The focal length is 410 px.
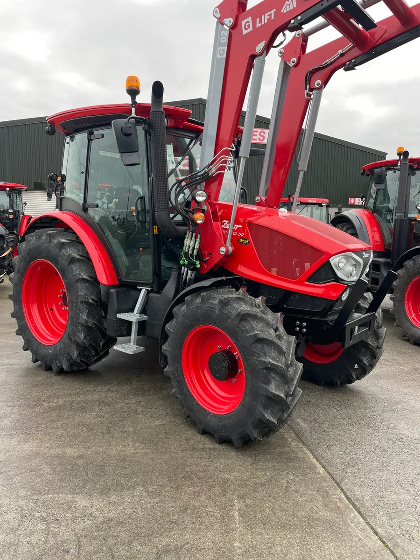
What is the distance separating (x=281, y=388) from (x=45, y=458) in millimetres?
1505

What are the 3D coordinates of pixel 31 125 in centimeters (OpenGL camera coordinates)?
(-787, 682, -1795)

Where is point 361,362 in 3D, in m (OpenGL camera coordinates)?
(1.27, -0.69, -3.41)

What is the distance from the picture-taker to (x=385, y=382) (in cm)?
392

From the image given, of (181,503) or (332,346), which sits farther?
(332,346)

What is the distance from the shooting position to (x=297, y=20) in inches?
97.3

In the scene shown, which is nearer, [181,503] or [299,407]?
[181,503]

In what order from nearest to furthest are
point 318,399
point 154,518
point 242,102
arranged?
point 154,518
point 242,102
point 318,399

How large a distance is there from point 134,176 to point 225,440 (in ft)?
7.11

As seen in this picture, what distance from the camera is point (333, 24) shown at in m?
2.69

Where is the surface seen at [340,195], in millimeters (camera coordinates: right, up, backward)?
(6154, 3974, -19203)

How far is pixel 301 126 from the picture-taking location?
3.35 m

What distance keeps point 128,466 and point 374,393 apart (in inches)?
90.7

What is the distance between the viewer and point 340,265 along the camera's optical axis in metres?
2.60

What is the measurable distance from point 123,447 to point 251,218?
1.77 meters

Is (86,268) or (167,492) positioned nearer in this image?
(167,492)

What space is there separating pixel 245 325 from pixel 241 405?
0.51m

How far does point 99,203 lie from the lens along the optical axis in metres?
3.68

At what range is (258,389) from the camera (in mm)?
2463

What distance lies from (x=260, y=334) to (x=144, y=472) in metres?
1.05

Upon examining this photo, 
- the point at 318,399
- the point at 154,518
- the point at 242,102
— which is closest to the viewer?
the point at 154,518

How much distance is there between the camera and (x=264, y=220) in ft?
9.31

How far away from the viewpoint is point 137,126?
3.23 metres
